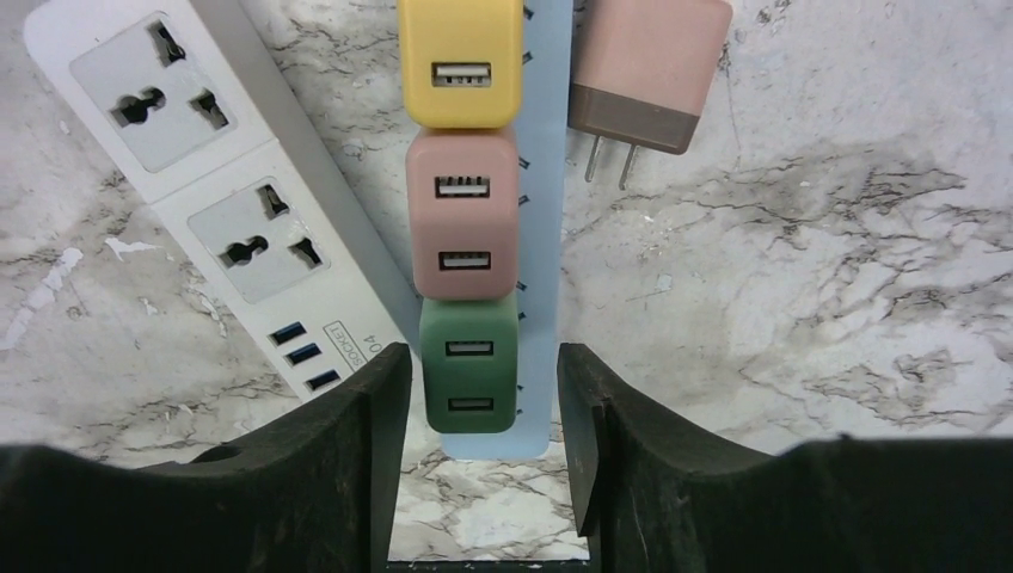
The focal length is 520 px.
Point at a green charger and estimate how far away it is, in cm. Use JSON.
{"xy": [468, 377], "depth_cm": 13.9}
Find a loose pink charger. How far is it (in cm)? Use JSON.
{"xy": [645, 72], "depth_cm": 15.2}
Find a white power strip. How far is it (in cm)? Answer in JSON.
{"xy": [215, 180], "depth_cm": 15.7}
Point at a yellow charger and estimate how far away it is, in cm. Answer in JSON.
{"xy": [460, 59], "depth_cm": 10.7}
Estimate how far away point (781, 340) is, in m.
0.224
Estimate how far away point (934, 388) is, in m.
0.238
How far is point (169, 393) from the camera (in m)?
0.224
